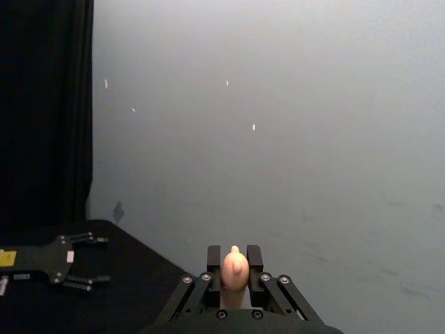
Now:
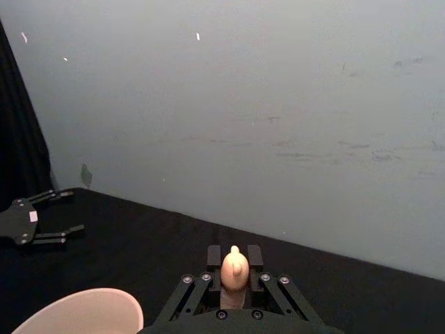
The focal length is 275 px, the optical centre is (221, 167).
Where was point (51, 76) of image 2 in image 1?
[115, 119]
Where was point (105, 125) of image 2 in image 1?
[149, 174]
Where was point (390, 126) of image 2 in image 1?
[423, 260]
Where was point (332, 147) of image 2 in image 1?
[361, 262]
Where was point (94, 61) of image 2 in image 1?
[156, 118]
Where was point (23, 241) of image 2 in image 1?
[56, 280]
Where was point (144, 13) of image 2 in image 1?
[211, 94]
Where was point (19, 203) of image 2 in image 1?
[61, 240]
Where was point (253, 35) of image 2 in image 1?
[303, 140]
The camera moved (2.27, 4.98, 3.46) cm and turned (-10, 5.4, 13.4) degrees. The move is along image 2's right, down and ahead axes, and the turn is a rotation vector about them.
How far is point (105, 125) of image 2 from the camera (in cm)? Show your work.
Same point in image 1: (149, 174)
Lens distortion: small
Corrected for the turn = (149, 174) rotated by (10, -5.4, -13.4) degrees = (118, 146)
Shift in y = 146 − 125 = 21 px
Pixels from centre = 146 − 167 = -21 px
Depth = (focal length × move down − pixels from centre × move ahead) ÷ shift = (275 × 4.98 − (-21) × 3.46) ÷ 21 = (1369.5 − (-72.66)) ÷ 21 = 1442.16 ÷ 21 = 68.7 cm
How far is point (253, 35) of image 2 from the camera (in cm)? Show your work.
Same point in image 1: (303, 140)
Lens distortion: small
Corrected for the turn = (303, 140) rotated by (10, -5.4, -13.4) degrees = (264, 76)
Shift in y = 76 − 35 = 41 px
Pixels from centre = 76 − 167 = -91 px
Depth = (focal length × move down − pixels from centre × move ahead) ÷ shift = (275 × 4.98 − (-91) × 3.46) ÷ 41 = (1369.5 − (-314.86)) ÷ 41 = 1684.36 ÷ 41 = 41.1 cm
